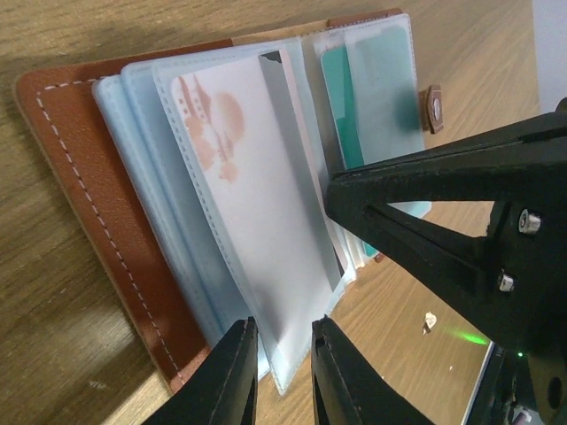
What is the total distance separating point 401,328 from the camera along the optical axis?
0.628ft

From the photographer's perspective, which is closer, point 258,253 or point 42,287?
point 42,287

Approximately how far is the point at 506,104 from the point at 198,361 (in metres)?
0.336

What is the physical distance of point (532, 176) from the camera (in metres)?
0.085

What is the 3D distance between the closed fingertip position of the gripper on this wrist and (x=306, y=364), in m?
0.050

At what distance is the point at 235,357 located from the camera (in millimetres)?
71

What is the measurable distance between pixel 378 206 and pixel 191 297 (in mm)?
73

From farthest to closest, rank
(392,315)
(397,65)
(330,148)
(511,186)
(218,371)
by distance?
(392,315) > (397,65) > (330,148) > (511,186) > (218,371)

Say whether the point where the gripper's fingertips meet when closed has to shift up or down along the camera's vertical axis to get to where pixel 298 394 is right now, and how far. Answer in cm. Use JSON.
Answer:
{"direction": "down", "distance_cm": 3.6}

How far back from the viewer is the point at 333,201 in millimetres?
127

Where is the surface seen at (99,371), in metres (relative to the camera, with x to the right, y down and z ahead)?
(-0.045, 0.038, 0.084)

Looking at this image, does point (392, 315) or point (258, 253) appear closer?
point (258, 253)

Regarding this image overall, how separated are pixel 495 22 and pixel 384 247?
0.261 metres

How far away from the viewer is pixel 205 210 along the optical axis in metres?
0.088

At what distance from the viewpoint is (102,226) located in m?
0.079

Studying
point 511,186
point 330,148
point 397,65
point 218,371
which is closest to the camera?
point 218,371

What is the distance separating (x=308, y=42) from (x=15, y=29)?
0.083m

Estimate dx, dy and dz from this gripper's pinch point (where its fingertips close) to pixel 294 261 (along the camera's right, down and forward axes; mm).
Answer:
(3, -20, 17)

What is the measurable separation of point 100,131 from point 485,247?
122 mm

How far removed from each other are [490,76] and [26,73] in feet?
1.006

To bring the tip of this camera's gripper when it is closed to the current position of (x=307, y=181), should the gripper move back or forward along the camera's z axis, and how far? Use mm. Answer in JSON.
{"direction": "forward", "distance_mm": 23}

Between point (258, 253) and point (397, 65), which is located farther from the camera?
point (397, 65)

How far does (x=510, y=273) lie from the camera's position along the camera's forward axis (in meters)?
0.101

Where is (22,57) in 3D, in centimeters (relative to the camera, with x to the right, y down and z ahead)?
(-5.3, -3.3, 7.1)

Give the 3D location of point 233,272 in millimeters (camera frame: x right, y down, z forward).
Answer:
(-13, 15, 94)

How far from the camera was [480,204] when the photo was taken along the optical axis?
0.272 metres

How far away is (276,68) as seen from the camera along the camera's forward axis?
0.104m
